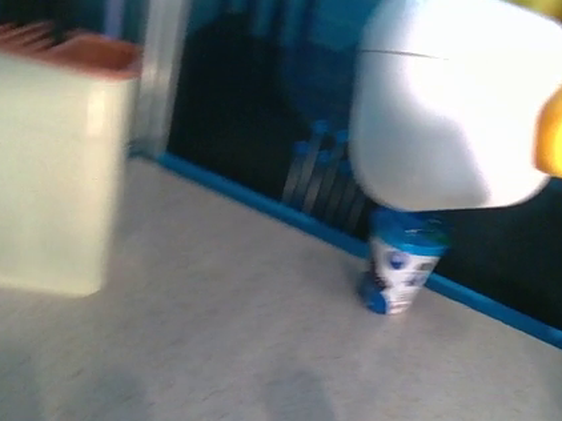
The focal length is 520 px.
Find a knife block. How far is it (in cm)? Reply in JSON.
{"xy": [33, 109], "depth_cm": 37.2}
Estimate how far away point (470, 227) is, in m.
0.718
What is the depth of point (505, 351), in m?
0.612
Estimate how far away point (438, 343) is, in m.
0.582
